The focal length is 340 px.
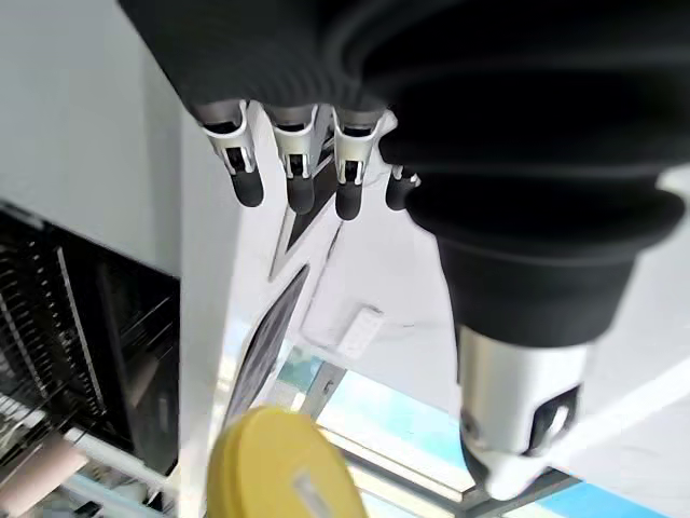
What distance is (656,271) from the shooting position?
0.683 metres

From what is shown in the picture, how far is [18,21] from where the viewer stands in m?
0.207

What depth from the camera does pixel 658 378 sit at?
2.693ft

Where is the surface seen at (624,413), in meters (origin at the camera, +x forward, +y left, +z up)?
(0.906, -0.743, -0.372)

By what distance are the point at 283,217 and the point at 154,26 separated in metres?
0.250

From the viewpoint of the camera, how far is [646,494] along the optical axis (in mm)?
1079

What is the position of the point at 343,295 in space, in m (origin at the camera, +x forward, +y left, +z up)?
(0.987, 0.021, -0.054)

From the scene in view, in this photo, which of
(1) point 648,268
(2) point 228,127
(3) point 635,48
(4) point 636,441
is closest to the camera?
(3) point 635,48

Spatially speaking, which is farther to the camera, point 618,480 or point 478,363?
point 618,480

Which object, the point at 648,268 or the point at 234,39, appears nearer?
the point at 234,39

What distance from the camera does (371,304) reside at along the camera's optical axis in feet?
3.225

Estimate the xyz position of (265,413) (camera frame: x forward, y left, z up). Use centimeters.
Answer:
(31.0, 7.8, -12.6)

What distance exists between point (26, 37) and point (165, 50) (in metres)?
0.247

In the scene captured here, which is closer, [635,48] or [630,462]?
[635,48]

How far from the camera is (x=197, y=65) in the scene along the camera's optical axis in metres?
0.073

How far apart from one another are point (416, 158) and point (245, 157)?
10.3 centimetres

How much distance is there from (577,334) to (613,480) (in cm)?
145.5

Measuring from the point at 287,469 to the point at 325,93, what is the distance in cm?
31.2

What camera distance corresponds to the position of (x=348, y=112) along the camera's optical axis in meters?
0.125

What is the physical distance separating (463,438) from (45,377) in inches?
28.65

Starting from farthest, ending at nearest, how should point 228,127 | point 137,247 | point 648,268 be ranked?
point 648,268 → point 137,247 → point 228,127

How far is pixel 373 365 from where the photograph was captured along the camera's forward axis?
3.709ft

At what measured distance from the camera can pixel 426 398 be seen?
1.162 meters
